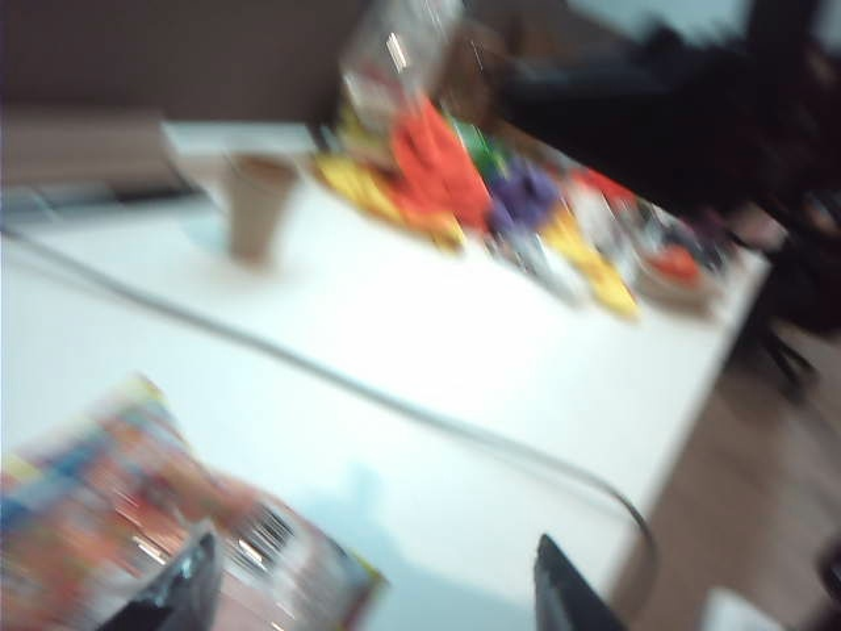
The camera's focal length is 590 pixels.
Straight-line distance, gripper fingertips to the bag located at (x=120, y=500)? In m, please. A rough figure will do. About 0.20 meters
